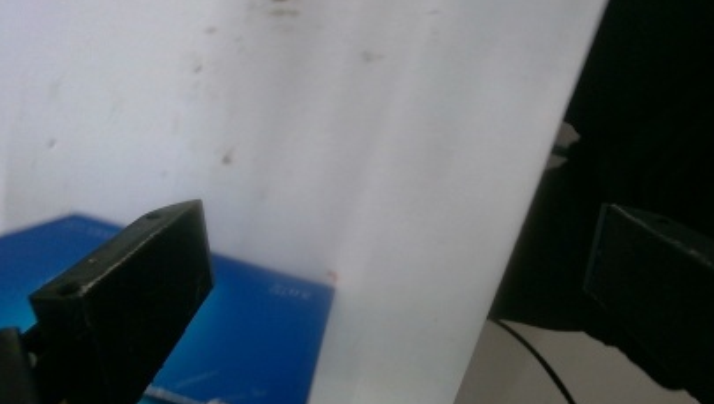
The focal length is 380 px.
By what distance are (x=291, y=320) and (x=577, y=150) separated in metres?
0.412

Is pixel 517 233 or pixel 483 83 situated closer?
pixel 483 83

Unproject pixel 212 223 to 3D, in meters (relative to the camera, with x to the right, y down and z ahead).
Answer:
(-0.128, 0.019, 0.340)

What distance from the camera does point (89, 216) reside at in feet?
1.133

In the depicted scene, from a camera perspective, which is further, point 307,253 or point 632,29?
point 632,29

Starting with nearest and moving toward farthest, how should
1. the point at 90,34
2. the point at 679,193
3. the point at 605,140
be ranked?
the point at 90,34
the point at 679,193
the point at 605,140

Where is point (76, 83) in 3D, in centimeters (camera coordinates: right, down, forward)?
(-23.5, -9.9, 32.0)

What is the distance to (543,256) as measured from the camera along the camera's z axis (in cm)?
44.8

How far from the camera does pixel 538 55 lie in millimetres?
295

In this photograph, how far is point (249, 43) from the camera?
30.4 cm

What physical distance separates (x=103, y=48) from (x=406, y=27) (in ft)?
0.808

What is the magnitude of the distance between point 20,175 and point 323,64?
0.289 metres

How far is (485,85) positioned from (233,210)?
0.235 meters

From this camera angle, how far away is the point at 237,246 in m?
0.344

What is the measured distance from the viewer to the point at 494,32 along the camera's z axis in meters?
0.292

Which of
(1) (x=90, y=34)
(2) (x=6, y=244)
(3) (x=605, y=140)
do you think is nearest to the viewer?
(2) (x=6, y=244)

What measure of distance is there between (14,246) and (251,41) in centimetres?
23.1

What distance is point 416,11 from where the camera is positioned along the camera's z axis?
0.292 metres

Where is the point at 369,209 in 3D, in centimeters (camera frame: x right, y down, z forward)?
(1.1, 0.6, 33.0)

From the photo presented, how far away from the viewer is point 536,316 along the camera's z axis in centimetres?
47.5

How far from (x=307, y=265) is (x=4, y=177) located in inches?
11.09

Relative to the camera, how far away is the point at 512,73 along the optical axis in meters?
0.299

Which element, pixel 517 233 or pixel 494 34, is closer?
pixel 494 34
